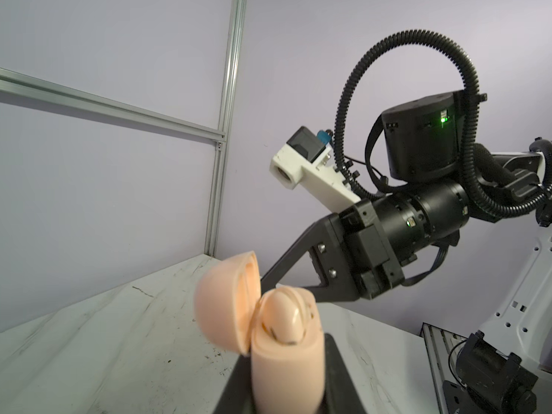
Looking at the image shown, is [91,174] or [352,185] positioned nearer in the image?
[352,185]

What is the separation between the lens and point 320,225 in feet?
0.669

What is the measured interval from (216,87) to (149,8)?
264mm

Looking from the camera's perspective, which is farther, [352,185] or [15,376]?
[15,376]

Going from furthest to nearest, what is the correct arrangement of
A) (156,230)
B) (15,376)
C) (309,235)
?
(156,230), (15,376), (309,235)

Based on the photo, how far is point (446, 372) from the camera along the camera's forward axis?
51.4 centimetres

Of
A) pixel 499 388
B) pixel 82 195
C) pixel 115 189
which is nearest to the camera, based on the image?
pixel 499 388

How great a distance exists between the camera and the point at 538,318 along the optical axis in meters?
0.333

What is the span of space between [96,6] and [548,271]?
2.806 ft

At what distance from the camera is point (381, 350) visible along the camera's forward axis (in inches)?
21.67

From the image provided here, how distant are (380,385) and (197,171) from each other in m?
0.712

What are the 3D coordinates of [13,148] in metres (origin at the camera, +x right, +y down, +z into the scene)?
(-0.424, -0.090, 0.435)

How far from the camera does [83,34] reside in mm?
476

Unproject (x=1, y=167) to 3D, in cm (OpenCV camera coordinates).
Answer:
(-43.6, -5.9, 42.9)

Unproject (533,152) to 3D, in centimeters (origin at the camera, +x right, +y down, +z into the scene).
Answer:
(29.0, -5.8, 26.3)

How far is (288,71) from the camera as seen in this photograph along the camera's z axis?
0.776 m

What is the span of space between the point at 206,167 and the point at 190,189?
3.68 inches

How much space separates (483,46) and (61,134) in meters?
0.922

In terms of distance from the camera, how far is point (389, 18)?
643 mm

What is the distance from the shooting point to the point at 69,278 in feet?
1.831

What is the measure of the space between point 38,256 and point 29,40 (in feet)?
1.139

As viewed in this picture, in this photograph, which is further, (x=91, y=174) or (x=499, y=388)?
(x=91, y=174)

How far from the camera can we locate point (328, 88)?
73.0cm
